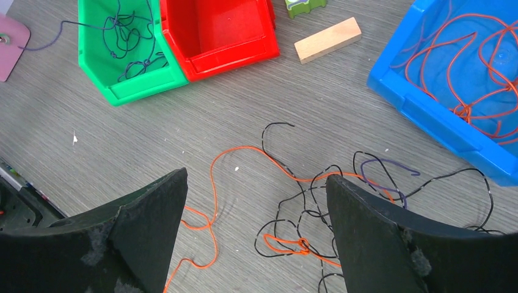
[request] Say right or left: which way should the blue bin at [492, 157] move to be centred horizontally in this photo?
[reply] Left.
[request] In terms of the image's left and right, which way does the blue bin at [492, 157] go to reach the red bin at [218, 32]?
[reply] Left.
[request] Which side is the wooden block at [339, 36] on compared to the red bin at [218, 32] in the image, right or left?
[reply] Right.
[request] Which way does the blue bin at [492, 157] have to go in the picture to reach the red bin at [218, 32]? Up or down?
[reply] Up.
